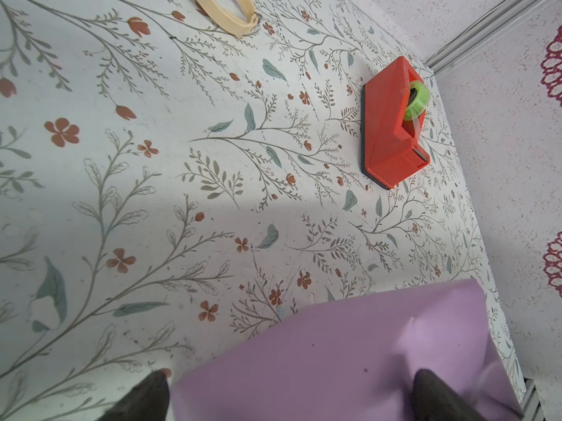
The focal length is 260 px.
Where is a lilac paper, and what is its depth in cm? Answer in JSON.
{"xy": [321, 397], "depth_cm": 8.1}
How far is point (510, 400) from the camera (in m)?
0.13
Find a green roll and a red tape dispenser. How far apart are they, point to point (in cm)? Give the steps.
Green roll: pixel (418, 92), depth ~ 33.9 cm
Red tape dispenser: pixel (395, 94), depth ~ 34.6 cm
Offset in the image plane ~ 2.8 cm
Depth offset = 34.6 - 33.9 = 0.7 cm
Straight-line distance = sqrt(offset in the image plane**2 + depth offset**2) = sqrt(2.8**2 + 0.7**2) = 2.9 cm
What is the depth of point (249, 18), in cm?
26.9
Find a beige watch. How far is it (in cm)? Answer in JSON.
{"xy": [226, 20], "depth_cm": 24.4}
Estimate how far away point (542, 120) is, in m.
0.56
